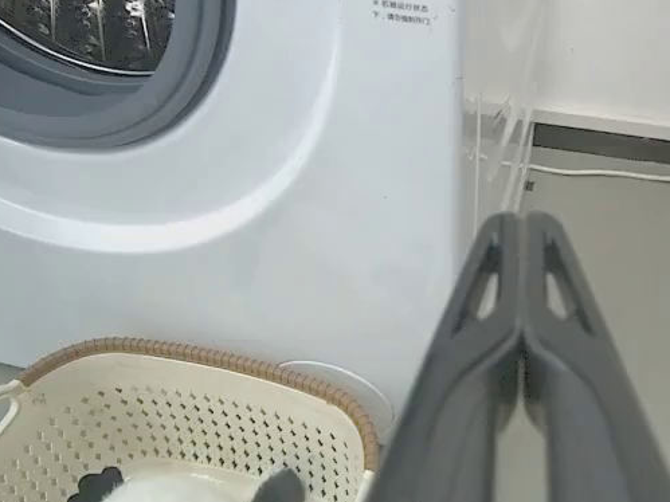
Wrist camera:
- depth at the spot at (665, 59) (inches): 30.5
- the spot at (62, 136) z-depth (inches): 19.8
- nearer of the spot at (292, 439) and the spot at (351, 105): spot at (351, 105)
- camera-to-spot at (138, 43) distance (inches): 24.0
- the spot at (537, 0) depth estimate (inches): 25.7
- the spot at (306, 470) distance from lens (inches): 23.6
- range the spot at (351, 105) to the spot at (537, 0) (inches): 15.6
